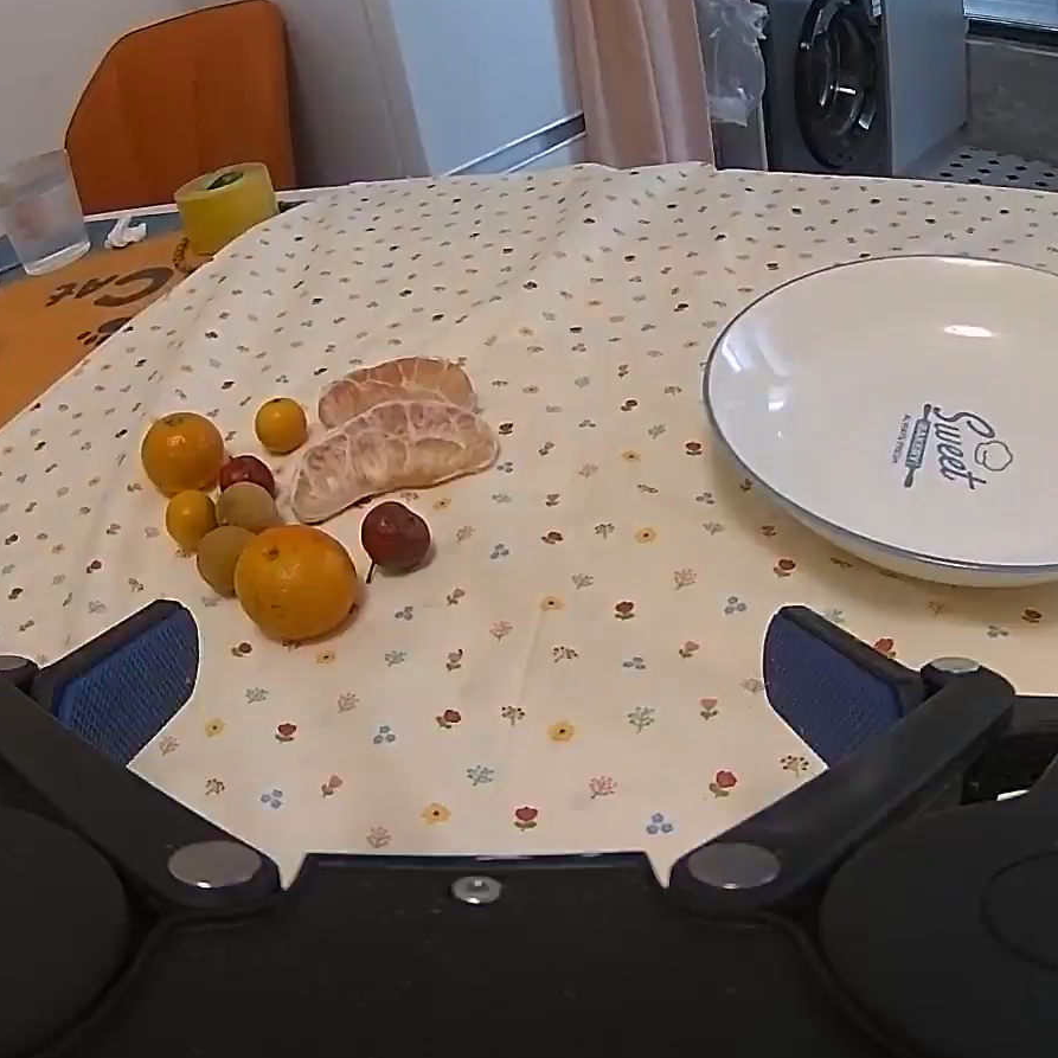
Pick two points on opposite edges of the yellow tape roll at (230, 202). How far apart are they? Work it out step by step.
Real size ≈ 8.1 cm
Edge pixels: (182, 229), (269, 177)
Size in pixels = √((269 - 182)² + (229 - 177)²) = 101 px
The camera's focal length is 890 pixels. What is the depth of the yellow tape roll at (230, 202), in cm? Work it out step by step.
Distance = focal length · real size / size in pixels = 890 · 8.1 / 101 = 71.4 cm
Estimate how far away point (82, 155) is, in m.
1.308
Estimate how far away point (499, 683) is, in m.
0.273
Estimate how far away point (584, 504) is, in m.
0.337
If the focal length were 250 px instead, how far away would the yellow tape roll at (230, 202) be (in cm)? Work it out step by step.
Distance = focal length · real size / size in pixels = 250 · 8.1 / 101 = 20.0 cm
